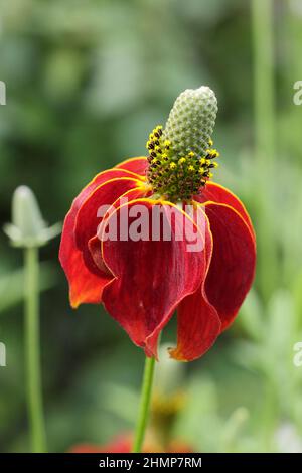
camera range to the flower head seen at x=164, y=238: 7.5 in
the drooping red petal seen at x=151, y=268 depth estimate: 7.5 in
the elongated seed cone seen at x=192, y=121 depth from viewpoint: 7.6 in
